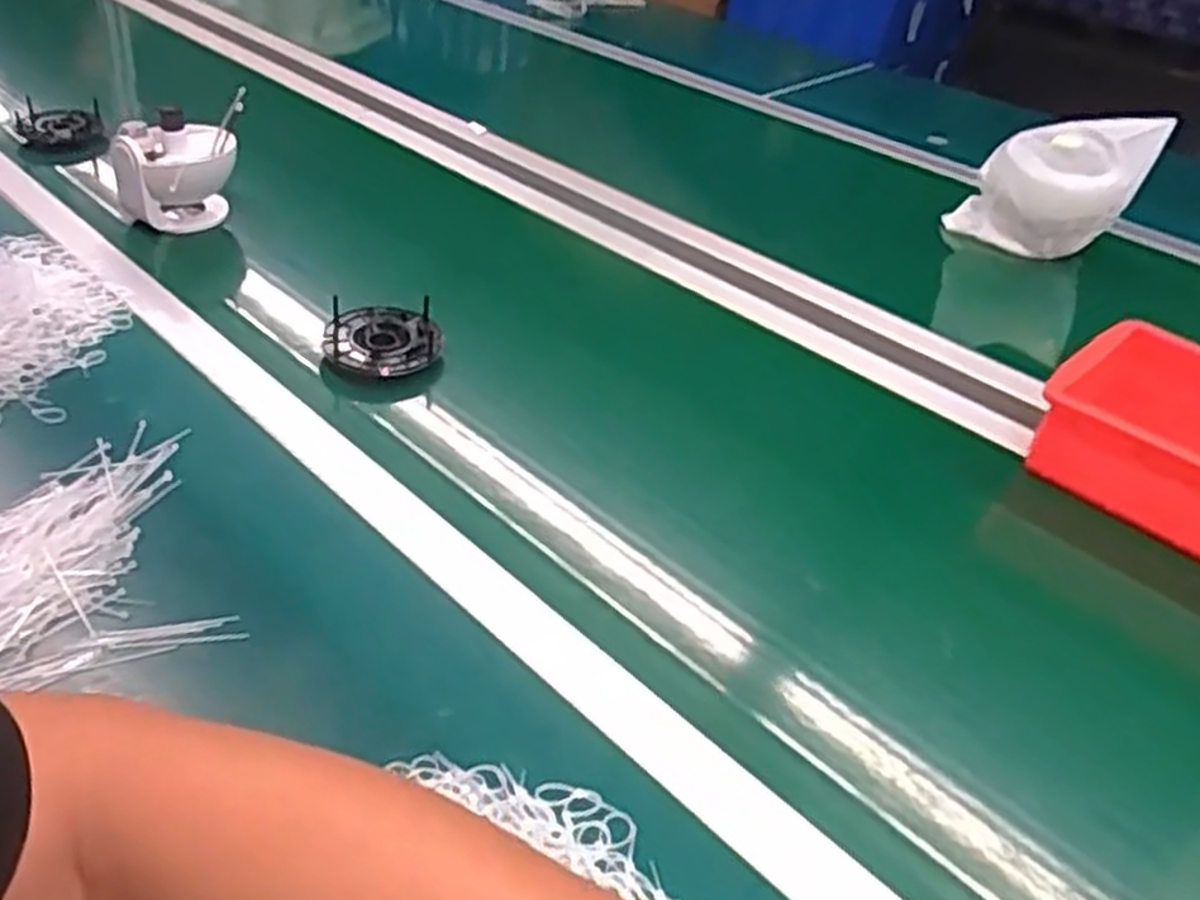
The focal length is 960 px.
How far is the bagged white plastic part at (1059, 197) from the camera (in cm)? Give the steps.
Opposite edges: (942, 224), (1177, 119)
True size ~ 27.6 cm
Size in the image = sqrt((1177 - 942)**2 + (224 - 119)**2) = 257 px
Depth = focal length * true size / size in the image = 960 * 27.6 / 257 = 103.1 cm
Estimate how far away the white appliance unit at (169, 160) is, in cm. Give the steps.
Opposite edges: (245, 86), (132, 221)
True size ~ 18.0 cm
Size in the image = sqrt((245 - 132)**2 + (221 - 86)**2) = 176 px
Depth = focal length * true size / size in the image = 960 * 18.0 / 176 = 98.2 cm
